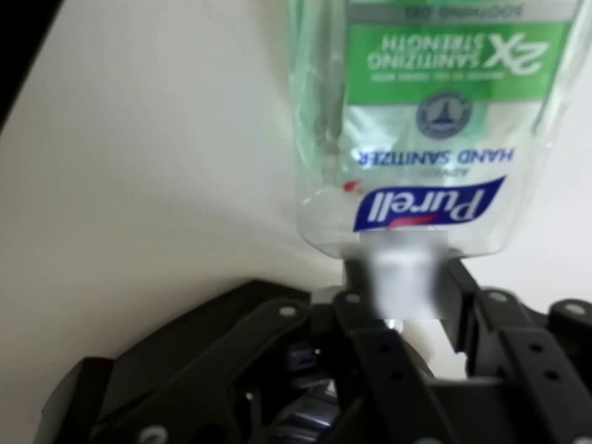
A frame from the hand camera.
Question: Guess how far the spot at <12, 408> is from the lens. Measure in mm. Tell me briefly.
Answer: Roughly 315 mm.

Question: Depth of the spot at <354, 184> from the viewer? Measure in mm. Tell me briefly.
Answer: 125 mm or so.

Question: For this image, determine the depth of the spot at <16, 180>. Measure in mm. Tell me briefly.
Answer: About 187 mm from the camera.

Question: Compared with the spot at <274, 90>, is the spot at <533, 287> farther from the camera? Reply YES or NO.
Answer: YES

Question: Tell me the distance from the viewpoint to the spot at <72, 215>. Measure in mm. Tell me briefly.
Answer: The camera is 199 mm from the spot at <72, 215>.

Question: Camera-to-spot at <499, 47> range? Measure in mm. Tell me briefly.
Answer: 99 mm, roughly.

